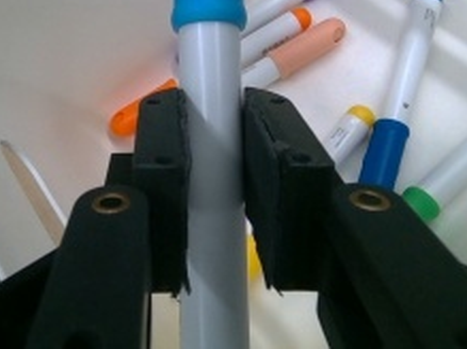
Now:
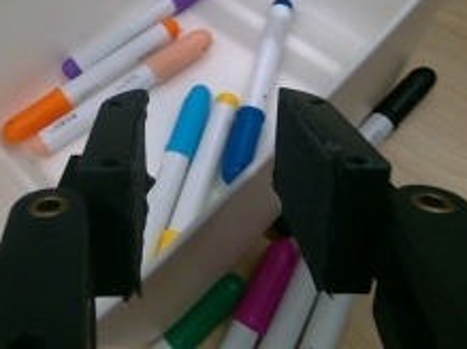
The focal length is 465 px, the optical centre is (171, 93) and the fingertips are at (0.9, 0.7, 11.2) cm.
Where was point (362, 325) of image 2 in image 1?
out of view
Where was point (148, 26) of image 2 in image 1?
[275, 15]
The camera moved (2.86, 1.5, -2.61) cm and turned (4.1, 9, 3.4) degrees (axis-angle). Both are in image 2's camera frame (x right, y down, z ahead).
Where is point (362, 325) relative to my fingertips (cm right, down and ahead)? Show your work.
In image 1: out of view, so can't triangulate
Estimated depth ≈ 22.7 cm
Right of the camera ≈ 9.4 cm
Down from the camera ≈ 11.5 cm
From the fingertips = (right, down, depth) − fingertips = (9.4, 11.5, 22.7) − (0.9, 0.7, 11.2) = (8.5, 10.8, 11.5) cm
Between the fingers? no
